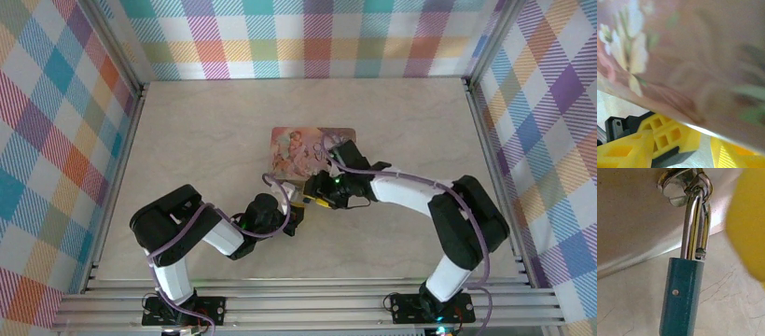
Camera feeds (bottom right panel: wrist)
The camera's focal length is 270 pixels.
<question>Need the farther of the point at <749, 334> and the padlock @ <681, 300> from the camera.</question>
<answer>the point at <749, 334></answer>
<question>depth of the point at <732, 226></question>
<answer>48 millimeters</answer>
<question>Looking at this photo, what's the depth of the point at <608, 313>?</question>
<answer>106 millimeters</answer>
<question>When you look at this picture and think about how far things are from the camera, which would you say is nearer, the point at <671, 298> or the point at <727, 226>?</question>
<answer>the point at <727, 226></answer>
